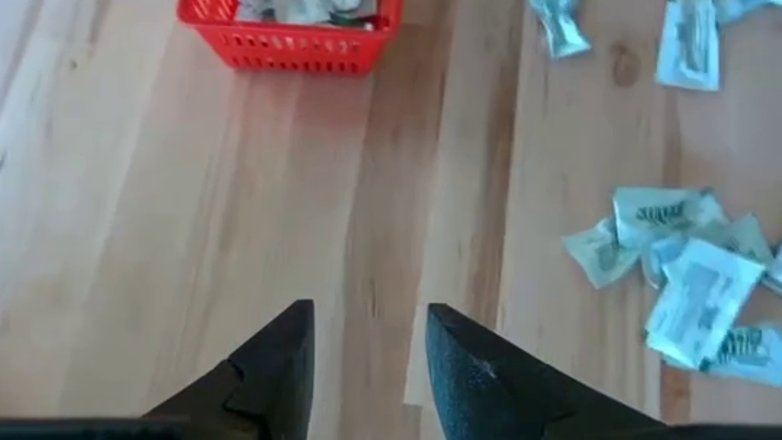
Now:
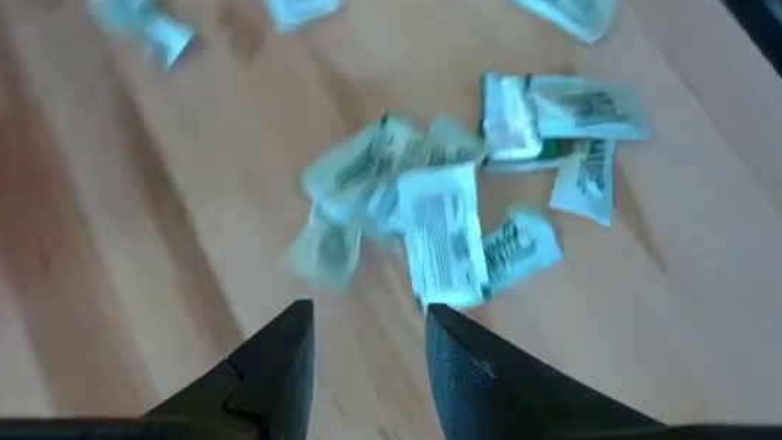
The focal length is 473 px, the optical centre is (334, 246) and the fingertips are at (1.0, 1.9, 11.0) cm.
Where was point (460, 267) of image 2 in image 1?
[696, 334]
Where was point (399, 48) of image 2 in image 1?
[751, 147]
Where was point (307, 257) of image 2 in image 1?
[581, 249]
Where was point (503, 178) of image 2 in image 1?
[774, 296]
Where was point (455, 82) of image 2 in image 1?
[779, 199]
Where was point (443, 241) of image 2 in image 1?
[696, 306]
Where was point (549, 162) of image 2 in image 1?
out of view
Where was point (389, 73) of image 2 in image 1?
[725, 158]
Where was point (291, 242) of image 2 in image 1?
[574, 232]
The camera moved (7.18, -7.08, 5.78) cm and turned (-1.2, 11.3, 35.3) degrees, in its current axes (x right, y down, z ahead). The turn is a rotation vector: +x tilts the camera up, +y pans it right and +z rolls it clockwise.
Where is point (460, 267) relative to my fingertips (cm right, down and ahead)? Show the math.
Same point in image 1: (696, 334)
Lens distortion: small
Without the rotation = (696, 334) rotated by (1.2, -11.3, -35.3) degrees = (554, 142)
Disparity in y = 142 - 267 = -125 px
Pixels from centre = 142 - 246 = -104 px
Depth = (focal length * move down - pixels from centre * move ahead) / disparity = (473 * (-7.08) - (-104) * 5.78) / (-125) = (-3348.84 - (-601.12)) / (-125) = -2747.72 / (-125) = 22.0 cm
Right of the camera = (x - centre x) * depth / focal length = (460 - 334) * 22.0 / 473 = 5.9 cm
Down from the camera = (y - centre y) * depth / focal length = (267 - 246) * 22.0 / 473 = 1.0 cm
Offset = (right, down, depth) - fingertips = (5.9, 1.0, 22.0) - (1.0, 1.9, 11.0) = (4.9, -0.9, 11.0) cm
If I closed now, would that point be between the fingertips? no
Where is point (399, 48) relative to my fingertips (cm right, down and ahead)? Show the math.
Same point in image 1: (751, 147)
Lens distortion: small
Without the rotation = (751, 147) rotated by (1.2, -11.3, -35.3) degrees = (500, -24)
Disparity in x = 500 - 399 = 101 px
Pixels from centre = 500 - 334 = 166 px
Depth = (focal length * move right - pixels from centre * move ahead) / disparity = (473 * 7.18 - 166 * 5.78) / 101 = (3396.14 - 959.48) / 101 = 2436.66 / 101 = 24.1 cm
Right of the camera = (x - centre x) * depth / focal length = (399 - 334) * 24.1 / 473 = 3.3 cm
Down from the camera = (y - centre y) * depth / focal length = (48 - 246) * 24.1 / 473 = -10.1 cm
Offset = (right, down, depth) - fingertips = (3.3, -10.1, 24.1) - (1.0, 1.9, 11.0) = (2.3, -12.0, 13.1) cm
If I closed now, would that point be between the fingertips? no
